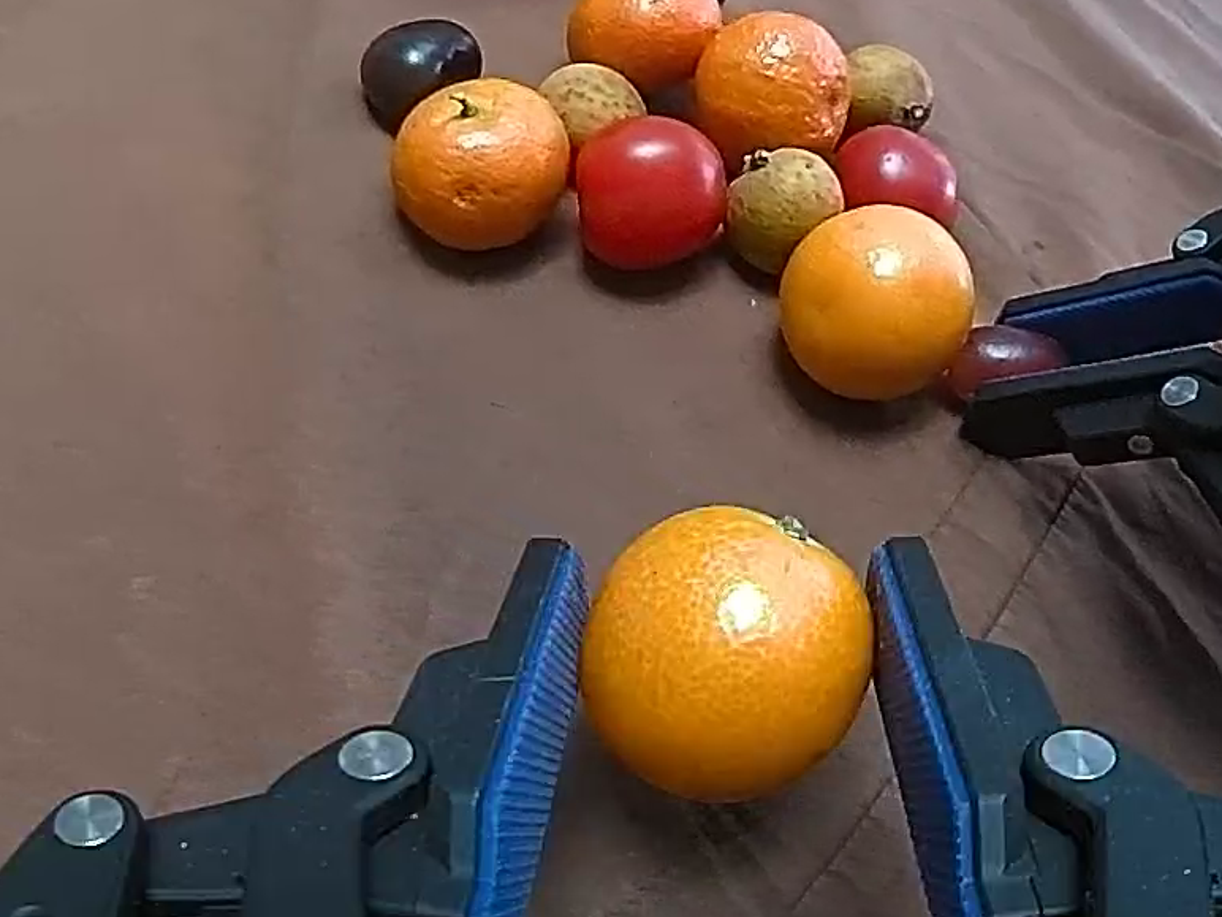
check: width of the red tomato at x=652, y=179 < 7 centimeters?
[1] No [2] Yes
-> [2] Yes
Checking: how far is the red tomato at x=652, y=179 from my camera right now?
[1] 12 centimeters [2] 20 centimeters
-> [2] 20 centimeters
